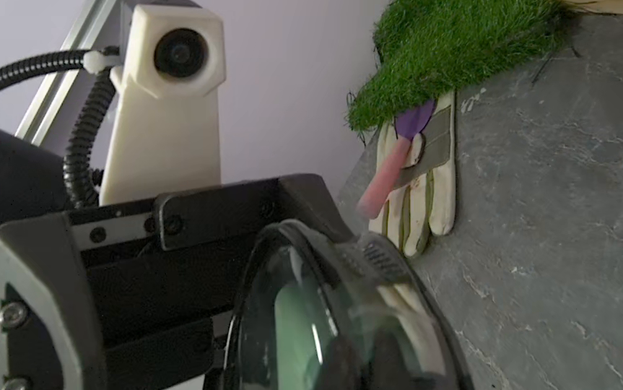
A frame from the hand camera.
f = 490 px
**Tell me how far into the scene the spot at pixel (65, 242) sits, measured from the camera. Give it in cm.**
17.0 centimetres

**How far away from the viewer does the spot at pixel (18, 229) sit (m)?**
0.169 metres

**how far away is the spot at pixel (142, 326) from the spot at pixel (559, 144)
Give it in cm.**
34.8 centimetres

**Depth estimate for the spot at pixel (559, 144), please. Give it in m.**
0.397 metres

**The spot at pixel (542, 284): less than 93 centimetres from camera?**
yes

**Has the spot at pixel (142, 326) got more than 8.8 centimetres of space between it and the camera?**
yes

